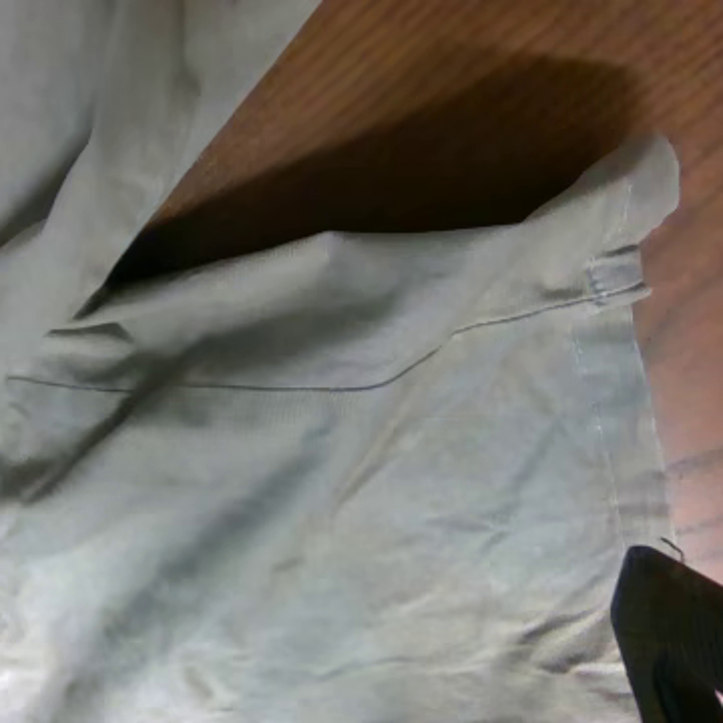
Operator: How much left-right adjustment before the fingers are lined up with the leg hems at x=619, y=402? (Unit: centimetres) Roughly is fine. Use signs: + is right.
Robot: +10
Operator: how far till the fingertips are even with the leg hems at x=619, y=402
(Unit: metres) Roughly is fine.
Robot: 0.10
